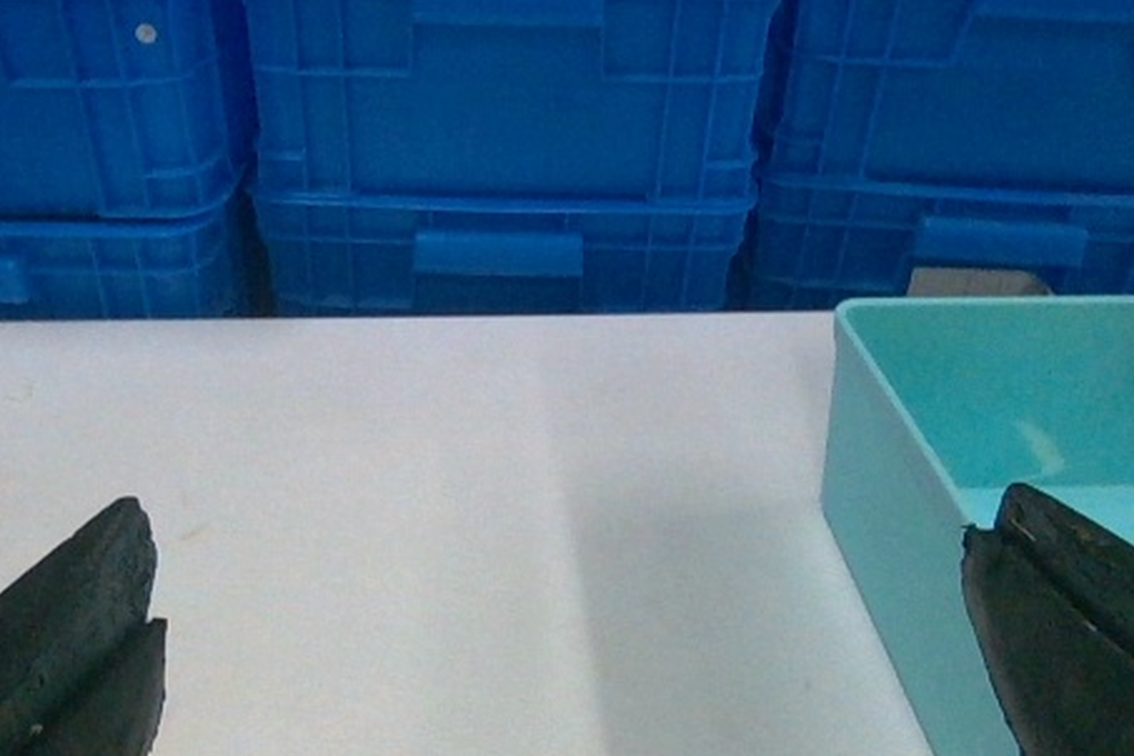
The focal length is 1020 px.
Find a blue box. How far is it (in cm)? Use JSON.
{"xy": [554, 58], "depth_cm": 57.2}
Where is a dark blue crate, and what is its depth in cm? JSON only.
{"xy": [960, 58], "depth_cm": 60.5}
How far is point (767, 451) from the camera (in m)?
0.49
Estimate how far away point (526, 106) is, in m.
0.59
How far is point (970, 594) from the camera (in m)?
0.10
